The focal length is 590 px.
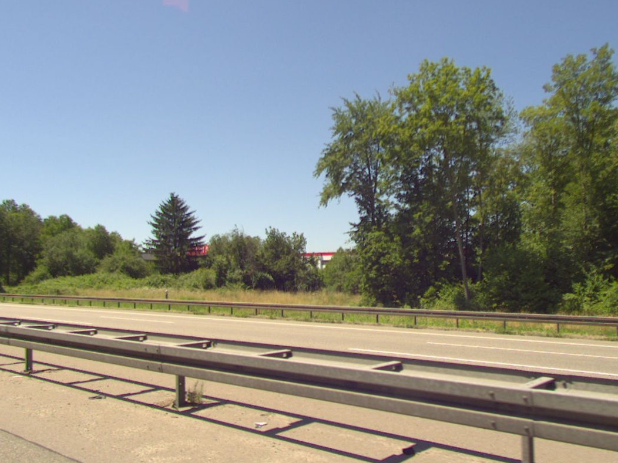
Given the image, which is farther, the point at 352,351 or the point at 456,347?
the point at 456,347

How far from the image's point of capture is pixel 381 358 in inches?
463

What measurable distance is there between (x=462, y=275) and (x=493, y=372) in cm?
3189

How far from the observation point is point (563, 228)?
42634 millimetres

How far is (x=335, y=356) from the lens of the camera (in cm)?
1204

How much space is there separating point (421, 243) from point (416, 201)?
4717 mm

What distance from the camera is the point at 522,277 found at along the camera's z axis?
3832 centimetres

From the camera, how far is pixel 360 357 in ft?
39.7

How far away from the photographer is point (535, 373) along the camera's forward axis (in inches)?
387

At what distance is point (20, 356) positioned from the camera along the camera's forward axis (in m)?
11.3

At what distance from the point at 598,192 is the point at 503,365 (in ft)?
108

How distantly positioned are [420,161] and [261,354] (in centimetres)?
4029

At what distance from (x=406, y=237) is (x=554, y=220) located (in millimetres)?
10820

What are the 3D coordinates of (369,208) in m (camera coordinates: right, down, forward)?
(5.09, -1.85, 49.46)

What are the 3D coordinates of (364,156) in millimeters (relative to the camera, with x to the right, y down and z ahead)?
(4684, -5981, 49402)

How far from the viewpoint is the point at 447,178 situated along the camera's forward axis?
139 feet

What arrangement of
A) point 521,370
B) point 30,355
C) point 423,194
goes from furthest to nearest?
point 423,194
point 30,355
point 521,370

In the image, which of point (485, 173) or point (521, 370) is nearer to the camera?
point (521, 370)

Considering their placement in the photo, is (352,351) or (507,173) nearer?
(352,351)

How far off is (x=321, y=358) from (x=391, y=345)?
4.49m

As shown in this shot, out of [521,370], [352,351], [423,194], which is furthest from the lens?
[423,194]

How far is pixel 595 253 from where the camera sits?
39.8 metres

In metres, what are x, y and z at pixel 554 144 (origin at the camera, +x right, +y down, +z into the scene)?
(18.43, -6.30, 44.57)
